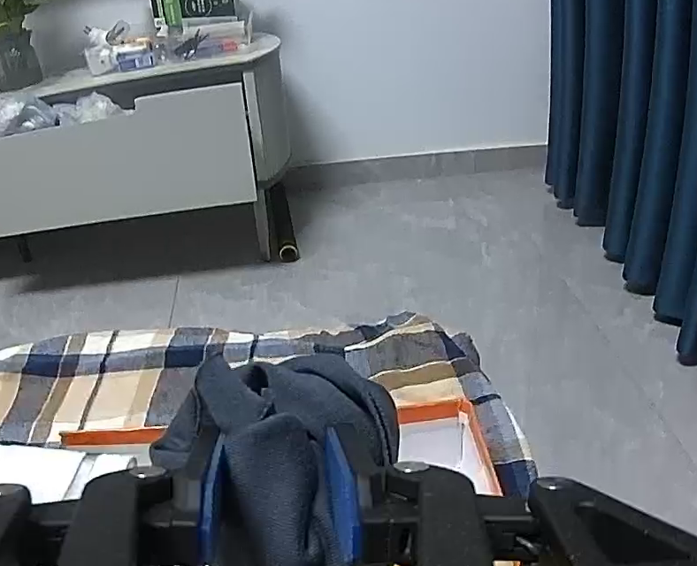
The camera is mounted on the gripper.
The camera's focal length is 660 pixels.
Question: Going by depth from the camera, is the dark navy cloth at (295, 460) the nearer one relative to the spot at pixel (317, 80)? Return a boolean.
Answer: true

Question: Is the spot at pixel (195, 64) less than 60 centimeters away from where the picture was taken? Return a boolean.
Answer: false

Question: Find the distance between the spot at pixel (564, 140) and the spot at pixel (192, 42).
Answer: 898 millimeters

